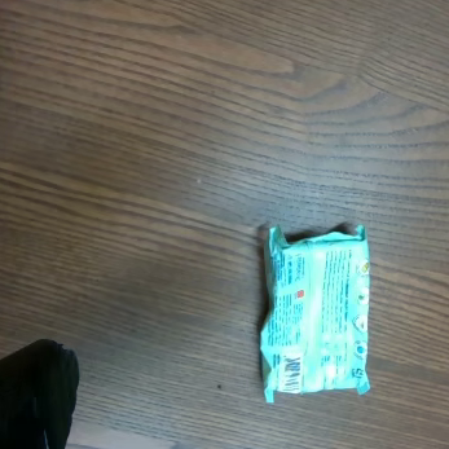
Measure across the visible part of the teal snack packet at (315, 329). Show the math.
Real span: about 11.0 cm
Edge pixels: (315, 237), (315, 391)
Span in pixels = 391 - 237 = 154 px
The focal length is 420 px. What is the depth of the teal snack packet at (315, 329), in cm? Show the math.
Depth = focal length * real span / span in pixels = 420 * 11.0 / 154 = 30.0 cm
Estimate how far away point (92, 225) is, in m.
0.287
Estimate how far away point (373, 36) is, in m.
0.310
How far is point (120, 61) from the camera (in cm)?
28.5
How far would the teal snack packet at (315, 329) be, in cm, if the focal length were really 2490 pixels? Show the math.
Depth = focal length * real span / span in pixels = 2490 * 11.0 / 154 = 177.9 cm
